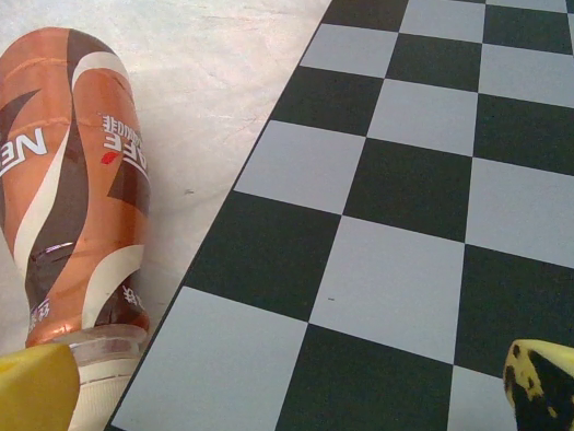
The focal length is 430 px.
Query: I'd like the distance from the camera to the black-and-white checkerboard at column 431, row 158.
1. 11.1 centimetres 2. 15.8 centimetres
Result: 2
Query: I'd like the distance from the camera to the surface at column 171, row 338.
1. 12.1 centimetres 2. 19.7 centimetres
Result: 1
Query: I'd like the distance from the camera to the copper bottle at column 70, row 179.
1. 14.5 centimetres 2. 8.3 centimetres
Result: 1
